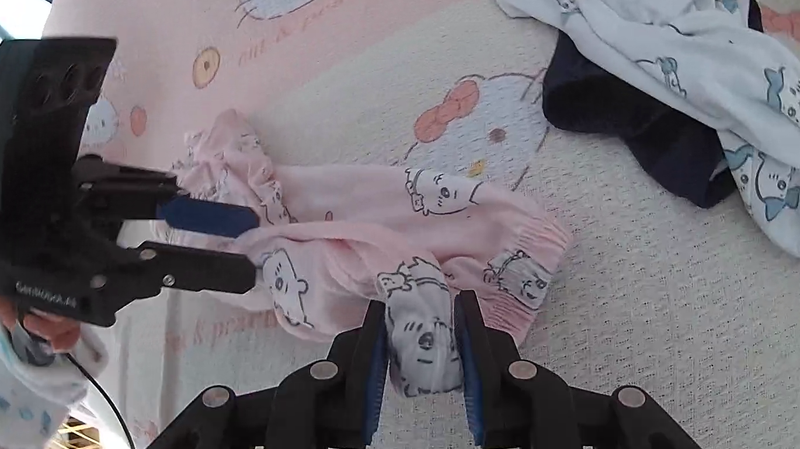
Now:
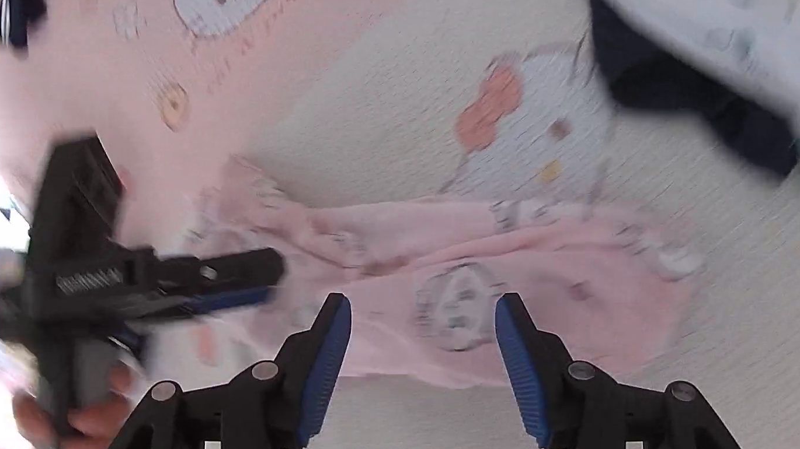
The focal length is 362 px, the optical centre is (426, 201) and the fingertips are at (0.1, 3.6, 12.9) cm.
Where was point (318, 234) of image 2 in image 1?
[267, 179]
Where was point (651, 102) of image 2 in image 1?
[583, 120]
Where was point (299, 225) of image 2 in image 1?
[257, 170]
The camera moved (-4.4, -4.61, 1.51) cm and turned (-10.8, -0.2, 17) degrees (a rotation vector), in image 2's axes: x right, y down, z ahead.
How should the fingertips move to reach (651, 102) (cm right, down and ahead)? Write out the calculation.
Match in image 1: (583, 120)
Lens distortion: noticeable, but triangulation still works here
With the camera's turn undone = (583, 120) rotated by (10.8, 0.2, -17) degrees = (553, -2)
Disparity in y = -2 - 102 = -104 px
Pixels from centre = -2 - 201 = -203 px
Depth = (focal length * move down - pixels from centre * move ahead) / disparity = (362 * (-4.61) - (-203) * 1.51) / (-104) = (-1668.82 - (-306.53)) / (-104) = -1362.29 / (-104) = 13.1 cm
Right of the camera ≈ 9.8 cm
Down from the camera ≈ -4.3 cm
From the fingertips = (right, down, depth) - fingertips = (9.8, -4.3, 13.1) - (0.1, 3.6, 12.9) = (9.7, -7.9, 0.2) cm
Would closing now pinch that exact spot? no
